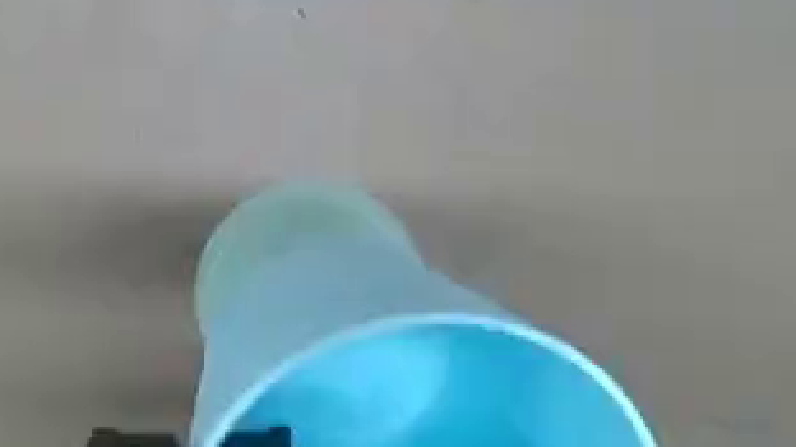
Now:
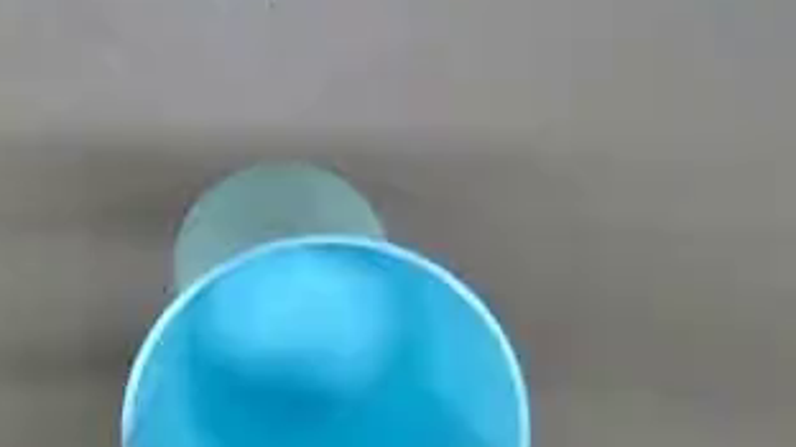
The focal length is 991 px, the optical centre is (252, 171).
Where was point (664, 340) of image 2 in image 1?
[725, 385]
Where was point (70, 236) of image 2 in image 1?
[86, 276]
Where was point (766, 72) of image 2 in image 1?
out of view
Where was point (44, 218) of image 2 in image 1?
[59, 257]
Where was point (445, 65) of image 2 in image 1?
[485, 90]
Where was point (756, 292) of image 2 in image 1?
out of view
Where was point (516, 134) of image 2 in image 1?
[562, 163]
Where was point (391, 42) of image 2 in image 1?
[427, 66]
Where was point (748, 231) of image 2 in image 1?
out of view
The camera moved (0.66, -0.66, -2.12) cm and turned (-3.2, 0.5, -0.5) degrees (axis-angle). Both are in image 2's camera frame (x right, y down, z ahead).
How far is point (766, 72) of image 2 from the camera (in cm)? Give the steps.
In image 1: out of view, so can't triangulate
Depth by eye: about 34.0 cm
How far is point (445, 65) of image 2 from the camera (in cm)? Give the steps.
In image 1: (485, 90)
Lens distortion: small
Corrected for the turn = (485, 90) rotated by (3.2, -0.5, 0.5) degrees = (478, 36)
Parallax in x = 478 - 445 = 33 px
Pixels from centre = 478 - 252 = 226 px
Depth = (focal length * move right - pixels from centre * move ahead) / parallax = (991 * 0.66 - 226 * (-2.12)) / 33 = (654.06 - (-479.12)) / 33 = 1133.18 / 33 = 34.3 cm
